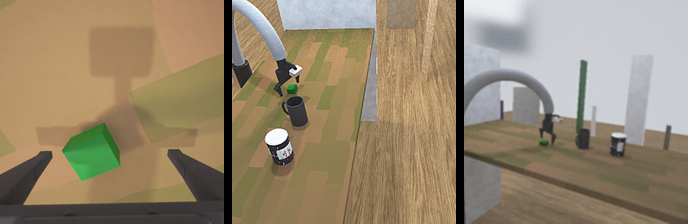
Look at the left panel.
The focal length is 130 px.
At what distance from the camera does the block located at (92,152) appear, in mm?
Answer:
118 millimetres from the camera.
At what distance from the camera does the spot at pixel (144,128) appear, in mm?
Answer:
138 millimetres from the camera.
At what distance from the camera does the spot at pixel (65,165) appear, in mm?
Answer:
153 millimetres from the camera.
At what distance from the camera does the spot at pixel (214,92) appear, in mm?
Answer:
125 millimetres from the camera.
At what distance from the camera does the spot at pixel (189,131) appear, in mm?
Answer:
137 millimetres from the camera.
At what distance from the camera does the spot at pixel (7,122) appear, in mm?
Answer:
140 millimetres from the camera.
